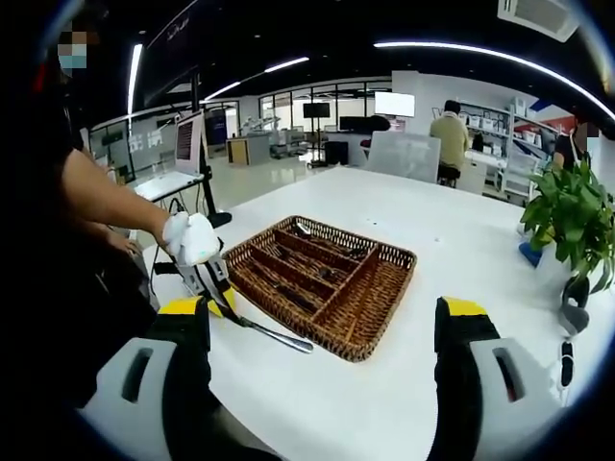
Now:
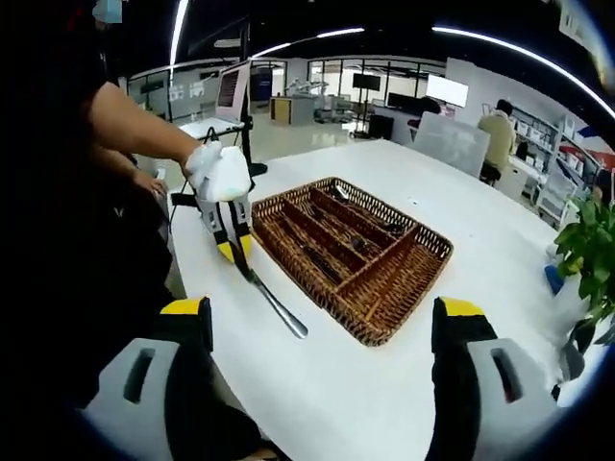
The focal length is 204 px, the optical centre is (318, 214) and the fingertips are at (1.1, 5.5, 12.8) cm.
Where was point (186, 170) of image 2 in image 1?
[162, 241]
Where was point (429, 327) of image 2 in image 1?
[408, 335]
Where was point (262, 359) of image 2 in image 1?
[261, 390]
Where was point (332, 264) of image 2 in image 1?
[306, 297]
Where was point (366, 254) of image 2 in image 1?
[335, 281]
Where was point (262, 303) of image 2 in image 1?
[257, 340]
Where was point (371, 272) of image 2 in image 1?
[342, 297]
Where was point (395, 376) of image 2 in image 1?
[384, 383]
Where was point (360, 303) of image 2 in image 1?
[338, 326]
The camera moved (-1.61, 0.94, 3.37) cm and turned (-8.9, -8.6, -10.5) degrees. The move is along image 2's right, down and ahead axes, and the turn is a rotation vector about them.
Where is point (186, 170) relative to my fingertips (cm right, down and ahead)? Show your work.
In image 1: (162, 241)
Lens distortion: too large to triangulate
Depth by eye ≈ 20.0 cm
Right of the camera ≈ -15.5 cm
Down from the camera ≈ -5.1 cm
Offset = (right, down, depth) - fingertips = (-15.5, -5.1, 20.0) - (1.1, 5.5, 12.8) = (-16.6, -10.6, 7.2) cm
Would closing now pinch that exact spot? no
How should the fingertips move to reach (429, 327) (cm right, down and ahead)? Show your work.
In image 1: (408, 335)
Lens distortion: too large to triangulate
Depth by eye ≈ 25.0 cm
Right of the camera ≈ 17.5 cm
Down from the camera ≈ 18.1 cm
Offset = (right, down, depth) - fingertips = (17.5, 18.1, 25.0) - (1.1, 5.5, 12.8) = (16.4, 12.6, 12.2) cm
Would closing now pinch that exact spot? no
